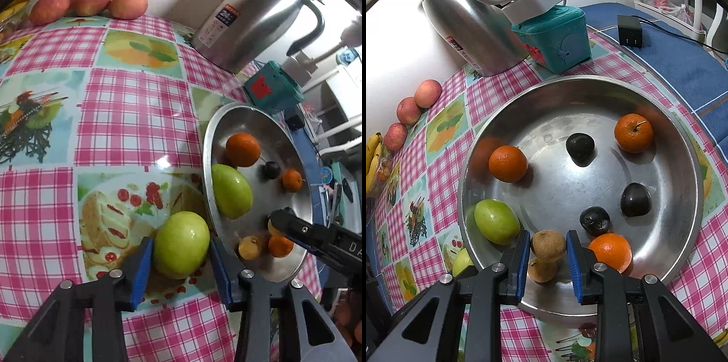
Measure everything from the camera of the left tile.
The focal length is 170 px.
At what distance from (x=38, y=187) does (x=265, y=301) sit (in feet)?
0.522

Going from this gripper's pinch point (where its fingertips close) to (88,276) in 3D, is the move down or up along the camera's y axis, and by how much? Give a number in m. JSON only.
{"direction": "down", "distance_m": 0.022}

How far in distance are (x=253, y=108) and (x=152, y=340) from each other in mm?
288

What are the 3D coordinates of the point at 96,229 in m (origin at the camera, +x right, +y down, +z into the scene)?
(-0.063, 0.035, 0.113)

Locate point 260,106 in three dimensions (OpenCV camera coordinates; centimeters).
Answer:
(14.2, -13.9, 26.7)

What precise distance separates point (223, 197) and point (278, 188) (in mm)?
151

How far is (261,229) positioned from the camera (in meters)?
0.193

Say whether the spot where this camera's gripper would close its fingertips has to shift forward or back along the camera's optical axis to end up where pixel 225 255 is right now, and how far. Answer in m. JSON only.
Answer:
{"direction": "back", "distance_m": 0.036}

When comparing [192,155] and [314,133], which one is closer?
[192,155]

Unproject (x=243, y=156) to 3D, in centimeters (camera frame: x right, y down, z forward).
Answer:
(6.6, -2.7, 17.3)

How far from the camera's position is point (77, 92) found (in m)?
0.132

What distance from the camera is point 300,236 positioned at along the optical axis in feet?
0.381

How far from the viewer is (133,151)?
144mm

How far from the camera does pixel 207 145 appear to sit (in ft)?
0.462

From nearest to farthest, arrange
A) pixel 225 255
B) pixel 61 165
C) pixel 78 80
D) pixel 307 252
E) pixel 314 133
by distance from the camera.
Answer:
pixel 225 255, pixel 61 165, pixel 78 80, pixel 307 252, pixel 314 133

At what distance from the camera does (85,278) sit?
9.7 centimetres

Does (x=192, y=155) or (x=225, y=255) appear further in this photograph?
(x=192, y=155)

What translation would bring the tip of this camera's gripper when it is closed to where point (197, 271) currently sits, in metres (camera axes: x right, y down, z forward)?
(0.016, 0.036, 0.012)

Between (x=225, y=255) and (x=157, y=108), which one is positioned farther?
(x=157, y=108)

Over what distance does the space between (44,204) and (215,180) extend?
5.60 inches

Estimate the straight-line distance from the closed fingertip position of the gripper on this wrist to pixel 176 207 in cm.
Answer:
3.2

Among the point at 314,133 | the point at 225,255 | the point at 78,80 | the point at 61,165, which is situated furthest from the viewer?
the point at 314,133

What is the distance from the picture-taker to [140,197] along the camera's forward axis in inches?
5.36

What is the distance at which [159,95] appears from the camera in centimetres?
17.6

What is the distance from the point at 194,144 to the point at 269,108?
0.195 meters

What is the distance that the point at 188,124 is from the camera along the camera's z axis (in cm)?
18.3

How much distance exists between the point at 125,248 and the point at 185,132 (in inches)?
4.97
